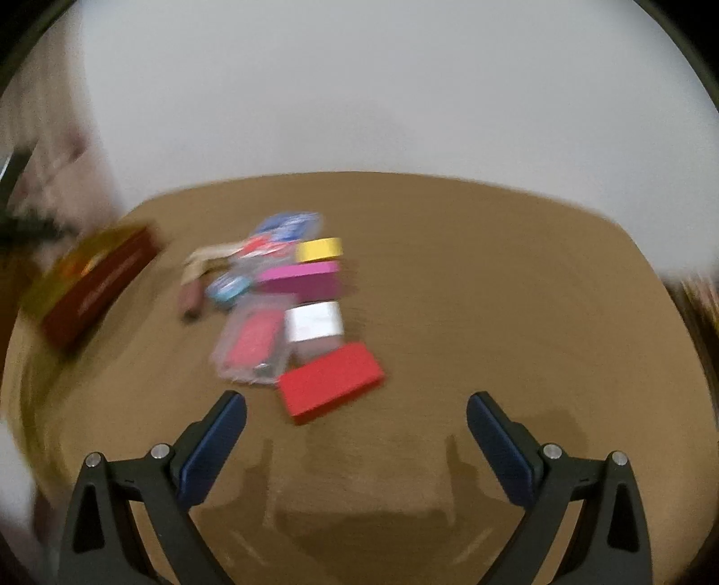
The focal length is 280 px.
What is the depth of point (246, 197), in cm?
47.6
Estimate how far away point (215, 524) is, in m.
0.116
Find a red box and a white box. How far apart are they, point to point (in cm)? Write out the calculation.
Red box: at (330, 388), depth ≈ 17.0 cm
White box: at (314, 323), depth ≈ 18.8 cm
Difference across the image ≈ 4.2 cm
Depth difference = 18.8 - 17.0 = 1.8 cm
Distance = √(difference across the image² + depth difference²) = √(4.2² + 1.8²) = 4.6 cm
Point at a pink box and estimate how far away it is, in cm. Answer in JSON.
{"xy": [299, 279], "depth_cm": 23.0}
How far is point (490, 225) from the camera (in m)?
0.326
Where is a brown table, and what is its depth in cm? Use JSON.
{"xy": [494, 293], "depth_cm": 24.0}
